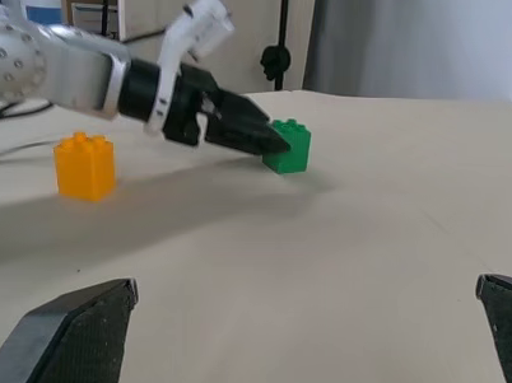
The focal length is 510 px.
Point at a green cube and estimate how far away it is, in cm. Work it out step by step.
Position in the image: (294, 153)
Endpoints: (281, 173), (297, 120)
Size in the image = sqrt((297 - 281)**2 + (173 - 120)**2) = 55 px
Real size ~ 4.8 cm
Distance = focal length * real size / size in the image = 510 * 4.8 / 55 = 44.5 cm
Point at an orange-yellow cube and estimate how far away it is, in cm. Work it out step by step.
Position in the image: (85, 166)
Endpoints: (82, 132), (86, 199)
Size in the image = sqrt((86 - 82)**2 + (199 - 132)**2) = 67 px
Real size ~ 4.8 cm
Distance = focal length * real size / size in the image = 510 * 4.8 / 67 = 36.5 cm
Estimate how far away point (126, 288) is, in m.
0.098
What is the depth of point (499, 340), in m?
0.096
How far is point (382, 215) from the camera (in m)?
0.415
